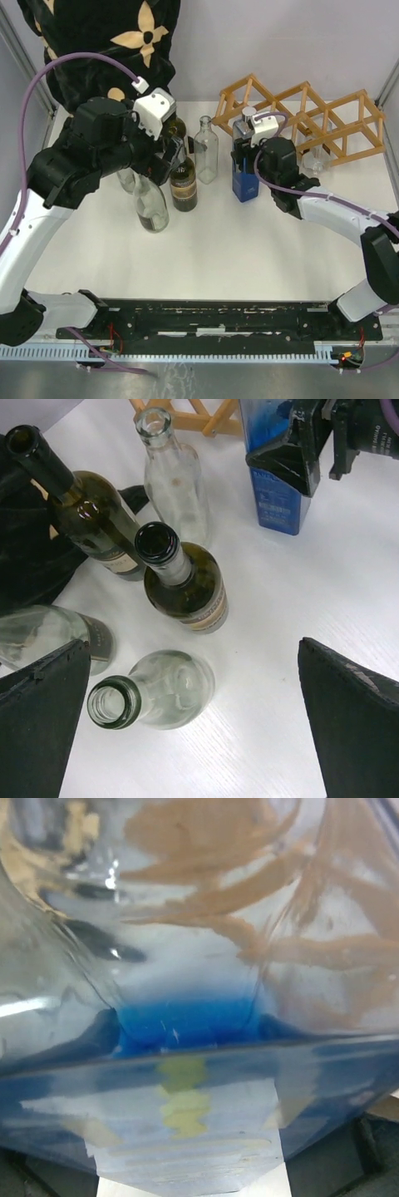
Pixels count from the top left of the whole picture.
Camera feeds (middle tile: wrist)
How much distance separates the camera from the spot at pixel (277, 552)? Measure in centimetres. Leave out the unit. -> 51.7
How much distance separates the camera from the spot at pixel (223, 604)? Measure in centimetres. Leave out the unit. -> 39.7
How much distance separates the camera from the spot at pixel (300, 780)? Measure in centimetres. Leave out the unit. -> 45.8
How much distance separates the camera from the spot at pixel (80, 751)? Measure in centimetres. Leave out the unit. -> 49.6
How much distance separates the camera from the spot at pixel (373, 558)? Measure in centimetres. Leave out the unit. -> 50.0
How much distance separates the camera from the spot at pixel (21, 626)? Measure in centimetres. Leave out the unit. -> 32.6
